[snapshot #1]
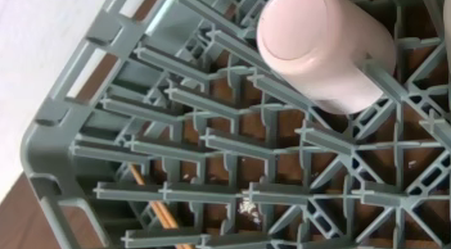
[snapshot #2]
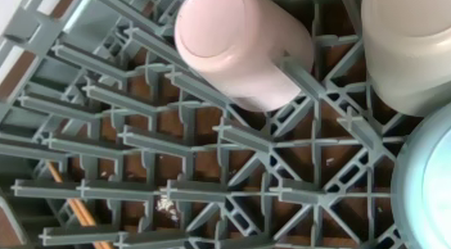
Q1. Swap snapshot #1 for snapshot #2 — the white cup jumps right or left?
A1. Left.

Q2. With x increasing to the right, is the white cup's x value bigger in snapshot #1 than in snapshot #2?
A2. Yes.

